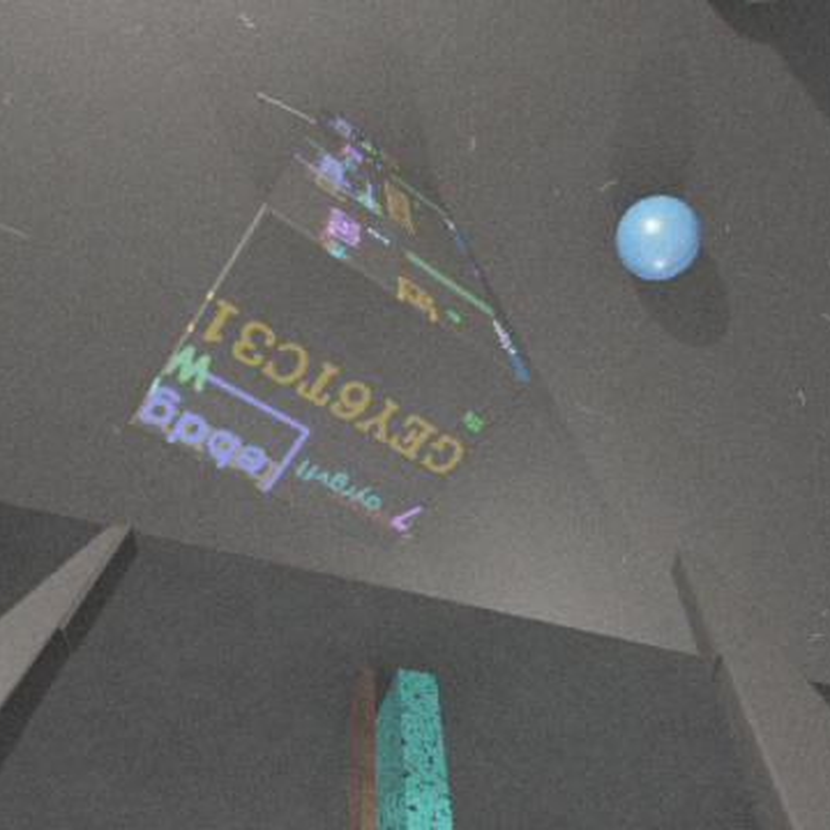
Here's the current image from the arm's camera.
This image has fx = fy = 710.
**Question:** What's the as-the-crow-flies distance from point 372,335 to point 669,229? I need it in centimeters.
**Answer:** 24.8 cm

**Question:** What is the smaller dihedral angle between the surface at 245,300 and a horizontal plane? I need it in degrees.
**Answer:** 0°

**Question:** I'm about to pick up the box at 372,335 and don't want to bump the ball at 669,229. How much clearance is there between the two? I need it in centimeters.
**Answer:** 9.5 cm

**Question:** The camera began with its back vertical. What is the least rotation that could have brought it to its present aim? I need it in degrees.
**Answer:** 62°

